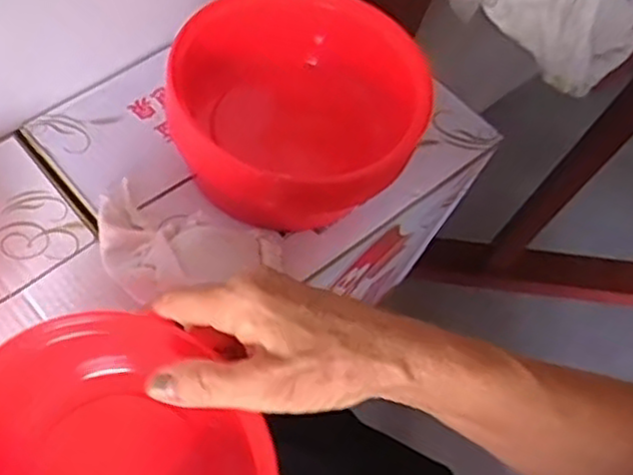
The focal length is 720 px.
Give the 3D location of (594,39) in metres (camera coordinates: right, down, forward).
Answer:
(0.212, -0.154, 0.664)

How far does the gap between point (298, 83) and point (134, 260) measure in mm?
198

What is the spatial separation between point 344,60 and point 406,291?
2.637 feet

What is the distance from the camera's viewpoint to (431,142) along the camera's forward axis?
59.4 cm

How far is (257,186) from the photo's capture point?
18.03 inches

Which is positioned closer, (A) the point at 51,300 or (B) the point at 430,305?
(A) the point at 51,300

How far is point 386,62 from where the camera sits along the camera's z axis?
0.54m

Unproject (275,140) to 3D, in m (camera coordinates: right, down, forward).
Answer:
(-0.037, -0.077, 0.604)

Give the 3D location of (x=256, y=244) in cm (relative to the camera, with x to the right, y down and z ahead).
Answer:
(-4.2, 0.5, 48.8)

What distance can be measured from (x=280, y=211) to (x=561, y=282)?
2.238 ft

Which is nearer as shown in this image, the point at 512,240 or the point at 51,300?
the point at 51,300

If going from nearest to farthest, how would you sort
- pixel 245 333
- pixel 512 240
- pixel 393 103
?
1. pixel 245 333
2. pixel 393 103
3. pixel 512 240

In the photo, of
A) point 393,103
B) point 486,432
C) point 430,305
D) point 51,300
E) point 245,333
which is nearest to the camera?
point 245,333

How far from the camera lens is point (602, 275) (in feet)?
3.53

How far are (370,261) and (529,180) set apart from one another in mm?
721

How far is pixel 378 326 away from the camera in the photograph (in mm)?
322

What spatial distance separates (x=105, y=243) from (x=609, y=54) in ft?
1.45

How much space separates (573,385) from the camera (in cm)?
35.0

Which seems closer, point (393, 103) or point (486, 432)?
point (486, 432)

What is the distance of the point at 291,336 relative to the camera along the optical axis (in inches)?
12.24

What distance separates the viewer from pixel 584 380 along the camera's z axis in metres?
0.36

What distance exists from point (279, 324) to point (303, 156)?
1.011ft

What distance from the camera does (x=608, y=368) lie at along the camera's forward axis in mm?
1363
